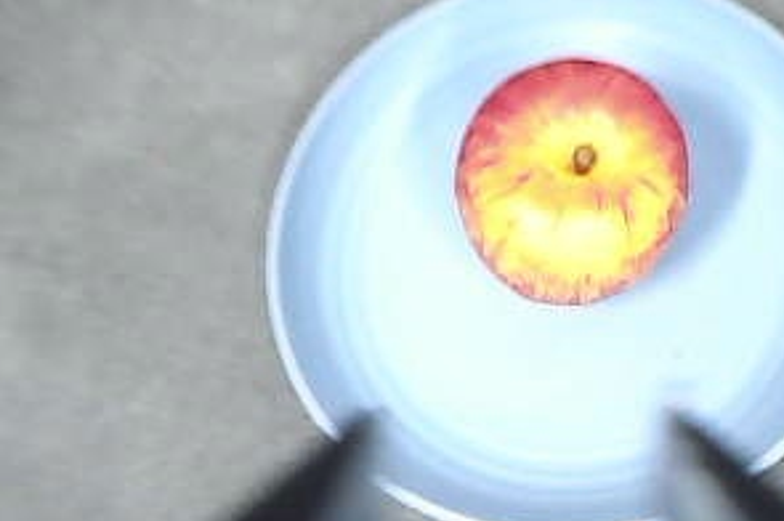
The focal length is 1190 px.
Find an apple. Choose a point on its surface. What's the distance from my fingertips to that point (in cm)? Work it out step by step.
Where the fingertips would meet: at (527, 437), depth: about 13.4 cm
Apple: at (575, 168), depth: about 35.2 cm
Forward = object depth - fingertip depth = 35.2 - 13.4 = 21.8 cm
Right of the fingertips: about 1.4 cm
Down from the fingertips: about -3.7 cm
Straight-line distance = sqrt(forward^2 + right^2 + down^2) = sqrt(21.8^2 + 1.4^2 + (-3.7)^2) = 22.2 cm
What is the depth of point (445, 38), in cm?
43.1
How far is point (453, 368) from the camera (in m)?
0.403
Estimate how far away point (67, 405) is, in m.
0.417
